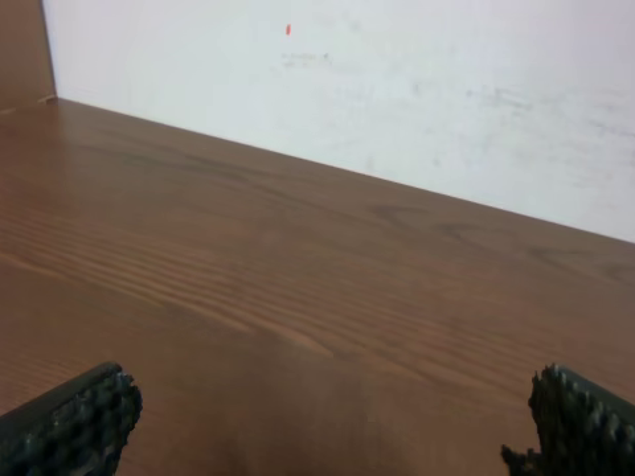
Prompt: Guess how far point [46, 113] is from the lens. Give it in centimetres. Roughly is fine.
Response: 62cm

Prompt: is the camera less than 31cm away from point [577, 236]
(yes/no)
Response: No

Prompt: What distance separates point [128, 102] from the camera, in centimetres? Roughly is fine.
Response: 65cm

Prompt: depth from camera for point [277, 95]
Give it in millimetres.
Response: 593mm

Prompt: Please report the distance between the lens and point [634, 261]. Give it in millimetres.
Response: 530mm

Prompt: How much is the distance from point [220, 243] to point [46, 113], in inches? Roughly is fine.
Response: 16in

